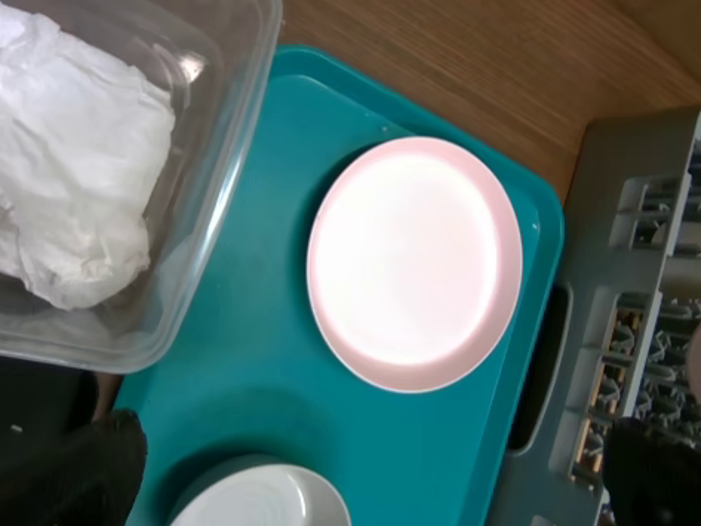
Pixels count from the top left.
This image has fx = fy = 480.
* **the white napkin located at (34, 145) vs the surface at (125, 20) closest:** the white napkin located at (34, 145)
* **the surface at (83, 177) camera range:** 25.2 centimetres
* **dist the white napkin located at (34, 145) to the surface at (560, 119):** 40.4 centimetres
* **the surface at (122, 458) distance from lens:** 8.9 centimetres
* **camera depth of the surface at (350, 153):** 34.5 centimetres
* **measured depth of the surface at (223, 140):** 21.9 centimetres
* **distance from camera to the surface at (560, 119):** 43.2 centimetres
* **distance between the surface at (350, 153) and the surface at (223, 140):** 14.0 centimetres
